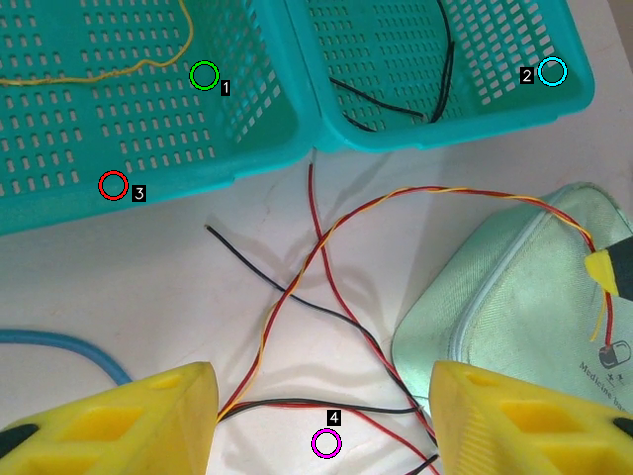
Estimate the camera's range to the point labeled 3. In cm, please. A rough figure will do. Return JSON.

{"answer_cm": 19}

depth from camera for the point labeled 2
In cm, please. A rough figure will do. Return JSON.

{"answer_cm": 35}

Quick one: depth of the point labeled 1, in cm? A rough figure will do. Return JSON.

{"answer_cm": 32}

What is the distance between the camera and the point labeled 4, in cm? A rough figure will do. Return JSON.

{"answer_cm": 31}

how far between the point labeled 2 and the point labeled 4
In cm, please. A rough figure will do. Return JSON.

{"answer_cm": 38}

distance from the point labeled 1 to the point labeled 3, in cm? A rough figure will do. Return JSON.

{"answer_cm": 17}

